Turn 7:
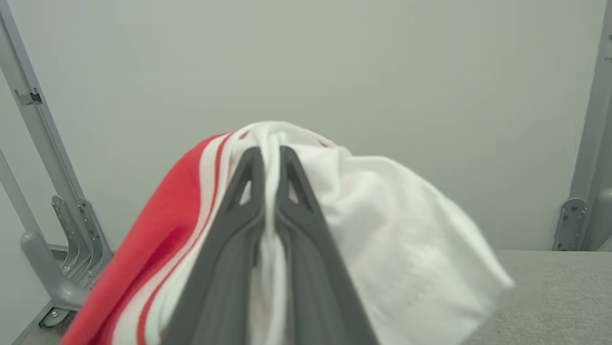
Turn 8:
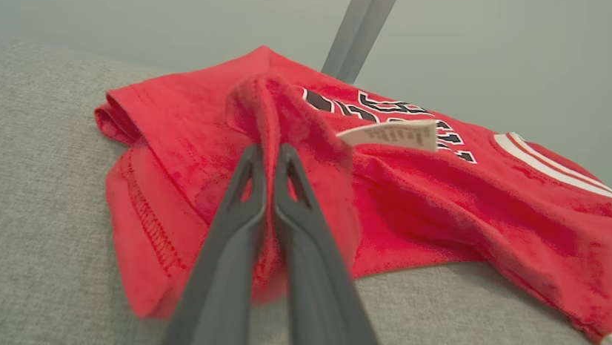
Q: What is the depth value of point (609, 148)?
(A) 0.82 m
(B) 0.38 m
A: A
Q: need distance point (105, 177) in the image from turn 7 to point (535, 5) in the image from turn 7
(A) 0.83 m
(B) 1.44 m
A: A
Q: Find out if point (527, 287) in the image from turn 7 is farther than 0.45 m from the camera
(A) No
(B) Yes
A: A
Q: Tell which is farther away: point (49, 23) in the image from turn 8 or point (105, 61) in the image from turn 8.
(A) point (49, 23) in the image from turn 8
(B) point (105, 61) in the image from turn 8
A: A
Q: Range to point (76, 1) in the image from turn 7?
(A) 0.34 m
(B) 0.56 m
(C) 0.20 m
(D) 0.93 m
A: B
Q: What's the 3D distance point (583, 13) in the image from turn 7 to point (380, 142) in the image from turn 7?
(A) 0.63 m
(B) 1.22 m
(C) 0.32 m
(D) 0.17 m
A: C
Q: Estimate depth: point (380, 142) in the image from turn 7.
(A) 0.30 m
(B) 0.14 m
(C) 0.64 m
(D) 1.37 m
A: C
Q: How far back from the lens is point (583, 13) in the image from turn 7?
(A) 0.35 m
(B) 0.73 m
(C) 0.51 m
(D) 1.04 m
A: C
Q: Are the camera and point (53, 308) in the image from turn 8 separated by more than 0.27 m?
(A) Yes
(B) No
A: B
